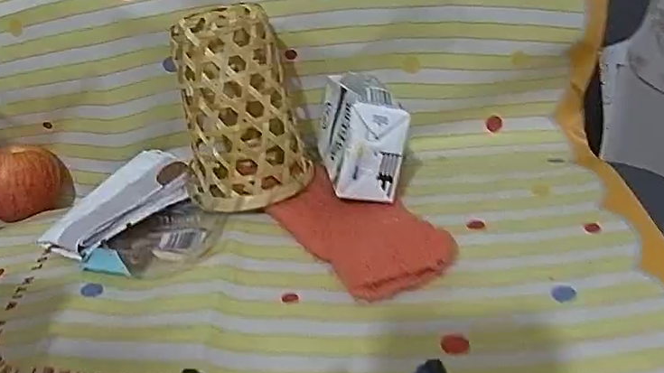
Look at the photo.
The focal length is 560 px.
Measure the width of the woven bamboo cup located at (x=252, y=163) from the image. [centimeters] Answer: About 7.3cm, judging by the image.
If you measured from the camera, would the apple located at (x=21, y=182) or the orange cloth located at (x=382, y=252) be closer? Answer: The orange cloth is the nearer one.
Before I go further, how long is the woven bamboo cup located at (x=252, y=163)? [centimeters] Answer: About 13.8cm.
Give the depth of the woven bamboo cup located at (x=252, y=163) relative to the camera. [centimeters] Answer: Roughly 37.1cm.
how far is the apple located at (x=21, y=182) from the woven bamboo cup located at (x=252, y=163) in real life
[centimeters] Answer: My estimate is 22.2cm.
